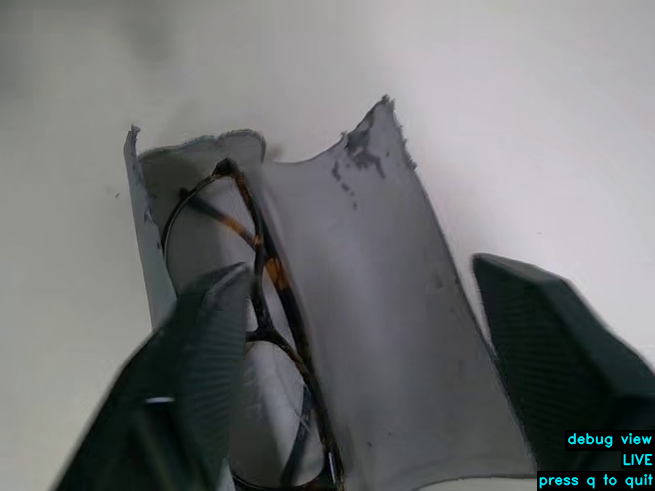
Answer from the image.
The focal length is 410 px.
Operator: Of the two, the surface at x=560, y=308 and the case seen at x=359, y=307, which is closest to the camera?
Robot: Between the surface at x=560, y=308 and the case seen at x=359, y=307, the one more in the foreground is the surface at x=560, y=308.
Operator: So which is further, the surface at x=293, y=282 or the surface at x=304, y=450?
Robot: Ranking the surface at x=293, y=282 and the surface at x=304, y=450 by depth, the farther comes out as the surface at x=293, y=282.
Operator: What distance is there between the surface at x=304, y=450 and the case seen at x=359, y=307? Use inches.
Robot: The distance of the surface at x=304, y=450 from the case seen at x=359, y=307 is about 2.5 in.
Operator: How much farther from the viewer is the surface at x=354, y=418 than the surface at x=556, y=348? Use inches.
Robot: The distance from the camera to the surface at x=354, y=418 exceeds that to the surface at x=556, y=348 by 3.8 in.
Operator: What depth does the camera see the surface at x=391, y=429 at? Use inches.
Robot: The estimated depth of the surface at x=391, y=429 from the camera is 6.5 in.
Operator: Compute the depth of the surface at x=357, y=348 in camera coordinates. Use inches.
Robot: Looking through the camera, the surface at x=357, y=348 is about 6.9 in away.
